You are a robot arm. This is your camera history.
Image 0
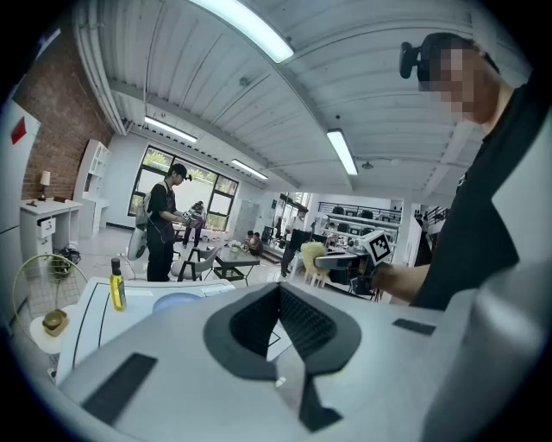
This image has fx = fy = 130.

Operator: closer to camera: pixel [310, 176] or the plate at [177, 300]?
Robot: plate at [177, 300]
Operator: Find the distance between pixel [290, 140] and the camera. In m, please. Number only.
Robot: 2.33
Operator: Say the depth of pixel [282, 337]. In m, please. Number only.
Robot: 0.49
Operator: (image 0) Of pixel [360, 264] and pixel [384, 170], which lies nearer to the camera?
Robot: pixel [360, 264]
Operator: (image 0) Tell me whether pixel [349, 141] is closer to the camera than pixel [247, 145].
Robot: Yep.
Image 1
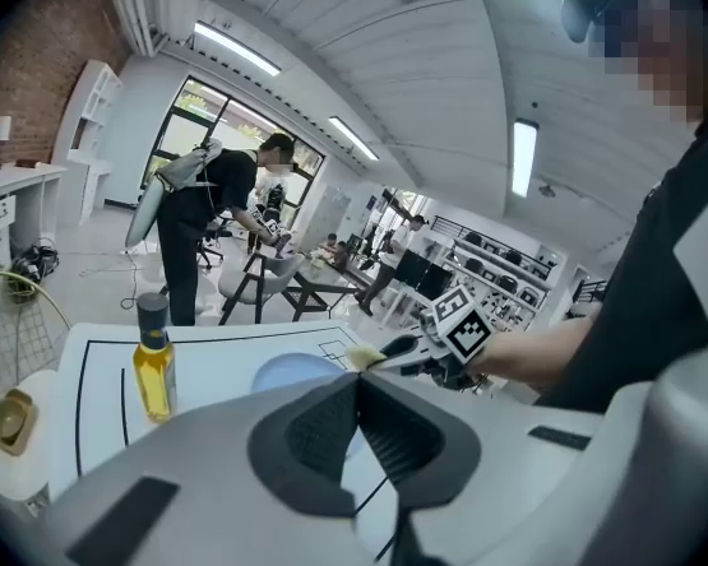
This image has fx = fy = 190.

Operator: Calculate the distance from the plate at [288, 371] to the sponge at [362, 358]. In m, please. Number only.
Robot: 0.21
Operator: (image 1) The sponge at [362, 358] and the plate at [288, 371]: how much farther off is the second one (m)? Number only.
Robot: 0.11
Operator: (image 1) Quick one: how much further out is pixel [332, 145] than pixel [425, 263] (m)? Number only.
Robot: 1.29
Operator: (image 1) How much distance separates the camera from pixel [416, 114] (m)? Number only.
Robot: 1.93
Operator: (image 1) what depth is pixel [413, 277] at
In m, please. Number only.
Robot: 2.65
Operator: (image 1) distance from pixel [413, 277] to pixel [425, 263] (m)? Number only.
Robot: 0.25
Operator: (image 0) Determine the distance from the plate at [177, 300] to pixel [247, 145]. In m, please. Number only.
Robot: 3.19
